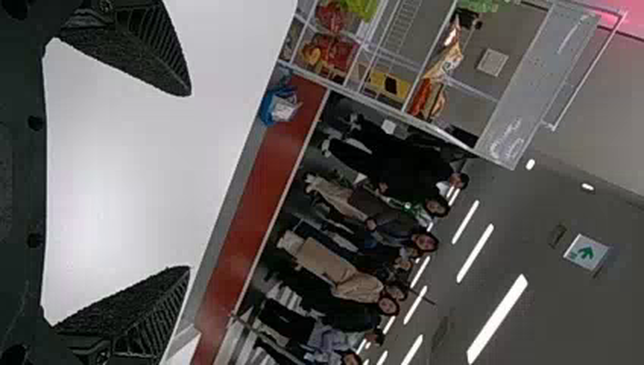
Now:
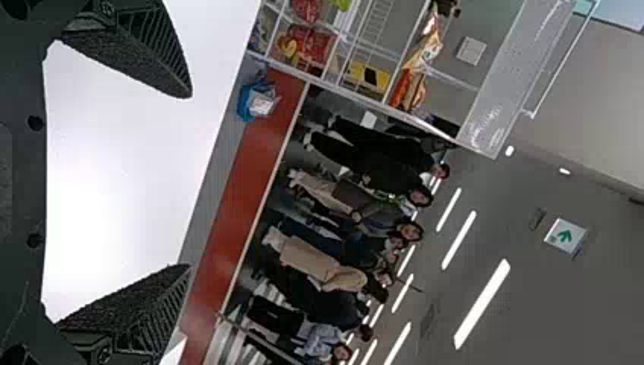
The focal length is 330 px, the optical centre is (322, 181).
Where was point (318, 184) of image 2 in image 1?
[334, 190]
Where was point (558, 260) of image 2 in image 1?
[577, 278]
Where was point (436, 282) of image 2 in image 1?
[450, 295]
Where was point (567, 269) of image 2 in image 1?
[587, 288]
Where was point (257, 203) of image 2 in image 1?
[274, 206]
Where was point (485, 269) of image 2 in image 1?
[502, 283]
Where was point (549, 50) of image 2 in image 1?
[571, 64]
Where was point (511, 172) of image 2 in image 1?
[531, 185]
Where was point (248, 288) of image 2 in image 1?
[261, 290]
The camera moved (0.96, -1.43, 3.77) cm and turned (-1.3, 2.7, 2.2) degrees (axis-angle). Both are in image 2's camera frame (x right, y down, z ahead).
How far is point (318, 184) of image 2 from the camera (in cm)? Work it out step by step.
Same point in image 1: (334, 190)
Lens distortion: small
Without the rotation = (334, 190) rotated by (1.3, -2.7, -2.2) degrees = (319, 182)
Shift in y = 182 - 184 = -2 px, too small to triangulate
Depth ≈ 387.6 cm
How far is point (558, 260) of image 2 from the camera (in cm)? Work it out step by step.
Same point in image 1: (577, 278)
Lens distortion: small
Without the rotation = (577, 278) rotated by (1.3, -2.7, -2.2) degrees = (555, 258)
Shift in x = 555 - 558 = -3 px, too small to triangulate
Depth ≈ 296.1 cm
